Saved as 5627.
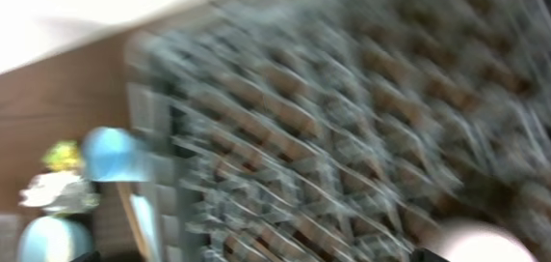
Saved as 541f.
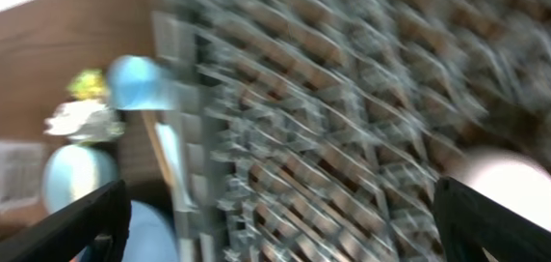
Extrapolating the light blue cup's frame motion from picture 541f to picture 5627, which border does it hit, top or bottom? bottom
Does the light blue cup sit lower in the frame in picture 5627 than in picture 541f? yes
